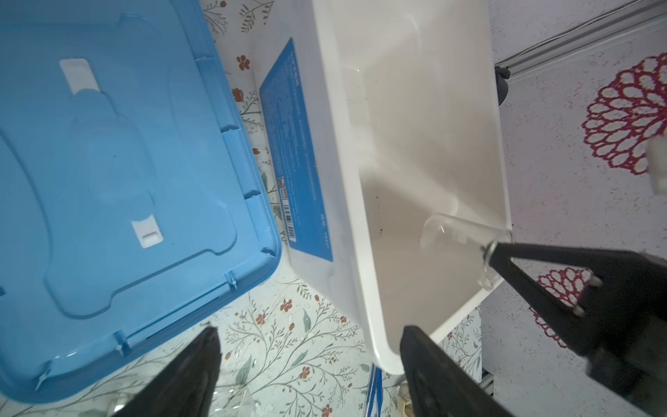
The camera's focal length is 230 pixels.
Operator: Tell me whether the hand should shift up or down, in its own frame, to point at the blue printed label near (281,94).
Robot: Up
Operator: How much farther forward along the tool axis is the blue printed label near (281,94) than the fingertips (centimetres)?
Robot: Around 18.6 cm
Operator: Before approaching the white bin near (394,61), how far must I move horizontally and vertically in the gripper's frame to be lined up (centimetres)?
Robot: Right: 12.3 cm, then up: 11.3 cm
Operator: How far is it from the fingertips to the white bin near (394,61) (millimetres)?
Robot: Around 367 mm
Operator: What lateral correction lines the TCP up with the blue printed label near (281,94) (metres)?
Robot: Left: 0.028 m
